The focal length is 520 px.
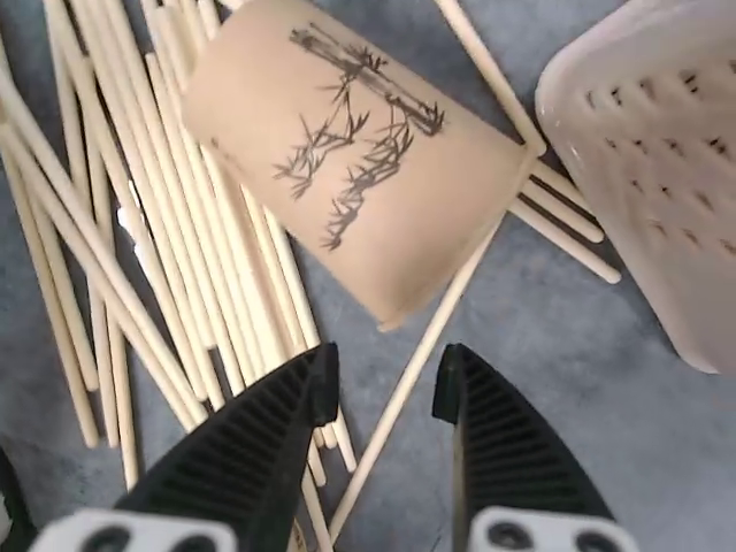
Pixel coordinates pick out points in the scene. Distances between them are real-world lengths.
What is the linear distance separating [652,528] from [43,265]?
0.975 ft

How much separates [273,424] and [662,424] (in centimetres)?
20.2

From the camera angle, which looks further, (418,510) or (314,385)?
(418,510)

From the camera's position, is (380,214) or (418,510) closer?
(380,214)

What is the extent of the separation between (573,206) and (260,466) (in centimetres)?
16.3

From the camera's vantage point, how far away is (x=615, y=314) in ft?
0.721

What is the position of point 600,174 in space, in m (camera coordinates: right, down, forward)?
(0.073, -0.034, 0.171)

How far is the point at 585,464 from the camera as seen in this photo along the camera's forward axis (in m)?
0.240

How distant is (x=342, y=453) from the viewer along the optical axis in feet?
0.781

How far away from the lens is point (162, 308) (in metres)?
0.214

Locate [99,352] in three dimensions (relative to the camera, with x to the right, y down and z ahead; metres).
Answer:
(-0.119, 0.032, 0.222)

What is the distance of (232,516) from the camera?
0.261ft

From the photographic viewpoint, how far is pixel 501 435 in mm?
98

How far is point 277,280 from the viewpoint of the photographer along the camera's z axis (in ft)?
0.696

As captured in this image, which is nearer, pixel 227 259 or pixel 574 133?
pixel 574 133

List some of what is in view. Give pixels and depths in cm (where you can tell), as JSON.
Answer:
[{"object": "single chopstick", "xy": [424, 350], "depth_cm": 21.9}, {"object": "paper cup", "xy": [346, 196]}, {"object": "chopsticks", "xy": [151, 230], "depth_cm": 21.0}, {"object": "basket", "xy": [656, 173]}]

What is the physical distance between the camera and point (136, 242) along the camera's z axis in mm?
207

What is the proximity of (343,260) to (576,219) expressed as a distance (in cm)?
10.4
